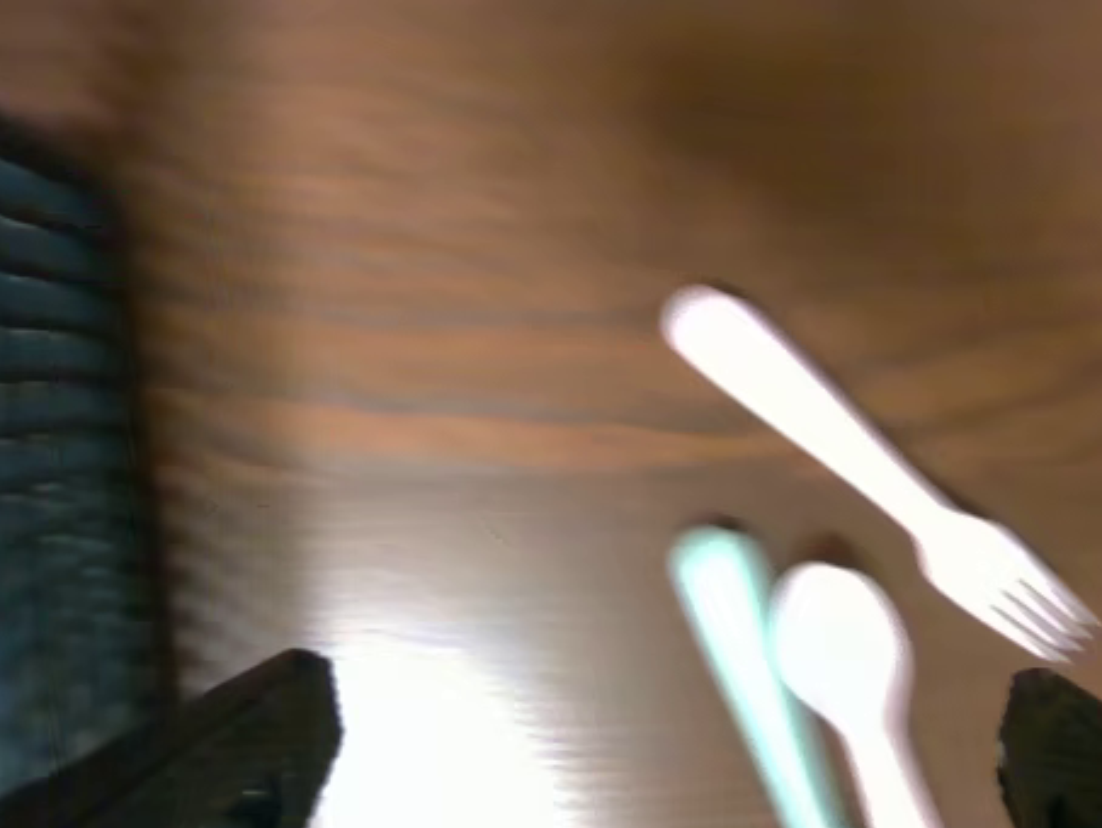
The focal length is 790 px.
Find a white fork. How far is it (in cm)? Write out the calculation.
Location: (979, 566)
Opposite edges: (672, 297), (1077, 650)
Span in pixels = sqrt((1077 - 672)**2 + (650 - 297)**2) = 537 px
True span ~ 17.9 cm
Distance = focal length * true span / span in pixels = 790 * 17.9 / 537 = 26.3 cm
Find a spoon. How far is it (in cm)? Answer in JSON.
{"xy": [841, 639], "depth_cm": 25.0}
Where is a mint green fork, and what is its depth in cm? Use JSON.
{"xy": [722, 574], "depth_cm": 24.7}
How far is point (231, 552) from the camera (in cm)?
23.2
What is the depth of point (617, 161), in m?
0.236
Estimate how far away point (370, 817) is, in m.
0.242
